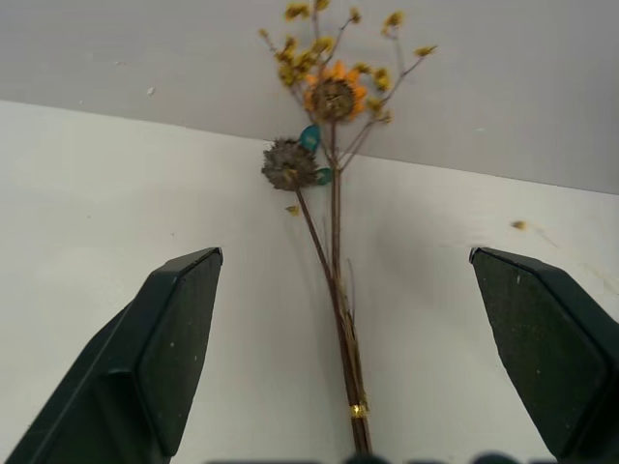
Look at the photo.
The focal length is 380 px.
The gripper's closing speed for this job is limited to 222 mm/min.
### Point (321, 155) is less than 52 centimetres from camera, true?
yes

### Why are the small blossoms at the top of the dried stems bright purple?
The small blossoms are not purple; they are yellow.

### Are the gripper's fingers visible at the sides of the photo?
Yes, a dark gripper finger is visible on each side.

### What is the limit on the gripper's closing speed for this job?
222 mm/min

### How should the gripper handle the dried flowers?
Gently by the stems, with light force.

